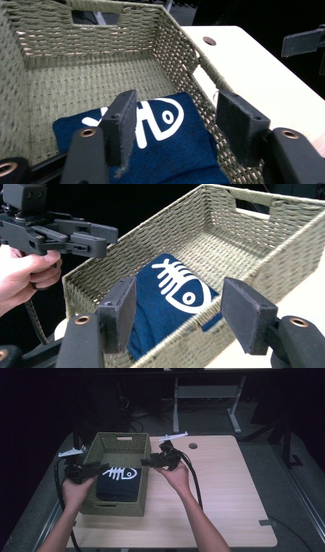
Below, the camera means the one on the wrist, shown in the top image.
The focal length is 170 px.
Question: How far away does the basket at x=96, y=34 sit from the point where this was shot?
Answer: The depth at the basket at x=96, y=34 is 32.1 centimeters.

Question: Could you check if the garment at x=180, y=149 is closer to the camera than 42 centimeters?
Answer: Yes

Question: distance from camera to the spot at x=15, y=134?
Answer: The photo places the spot at x=15, y=134 at a depth of 18.0 centimeters.

